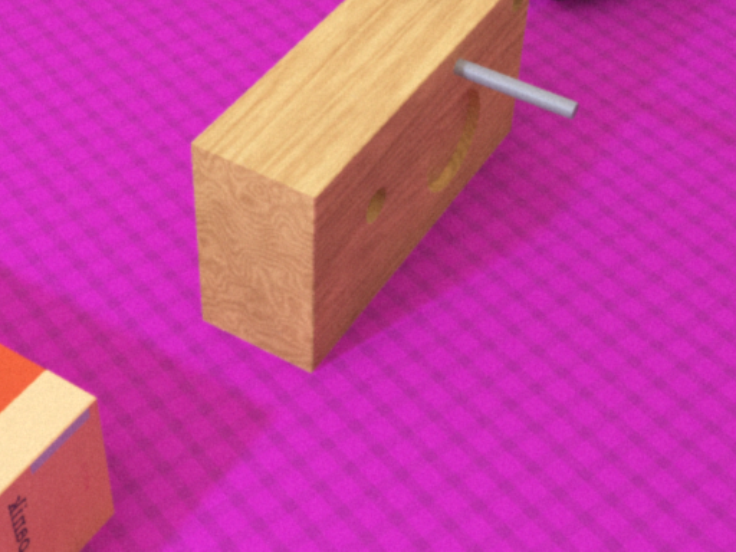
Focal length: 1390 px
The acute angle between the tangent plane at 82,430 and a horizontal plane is 90°.
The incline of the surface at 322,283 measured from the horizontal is 90°.
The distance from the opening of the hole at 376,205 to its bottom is 0.5 cm.
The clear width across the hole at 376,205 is 1.4 cm.
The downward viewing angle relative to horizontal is 46°.
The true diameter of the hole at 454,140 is 4.2 cm.
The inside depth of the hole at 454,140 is 0.5 cm.
